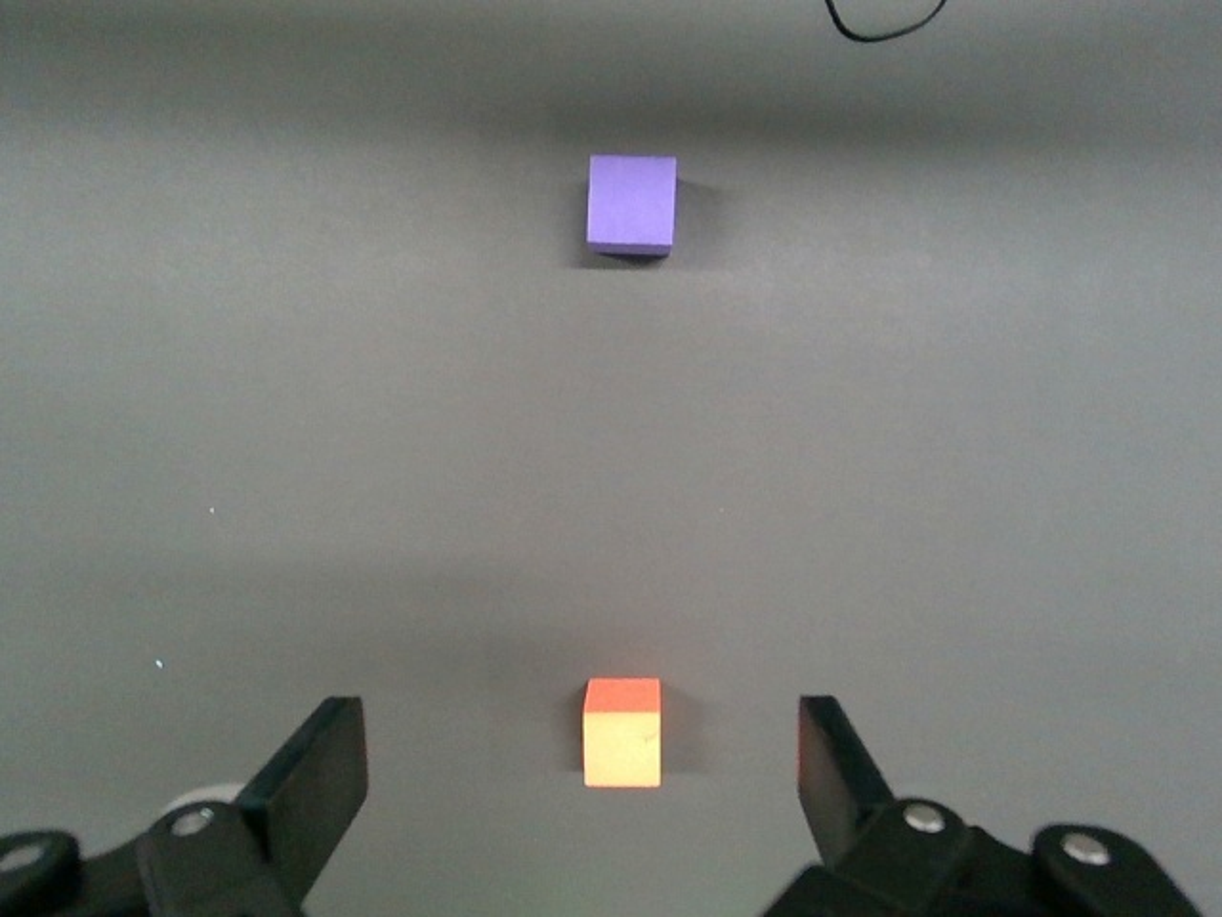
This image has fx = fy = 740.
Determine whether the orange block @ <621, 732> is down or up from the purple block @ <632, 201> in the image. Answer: down
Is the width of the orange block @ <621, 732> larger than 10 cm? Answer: no
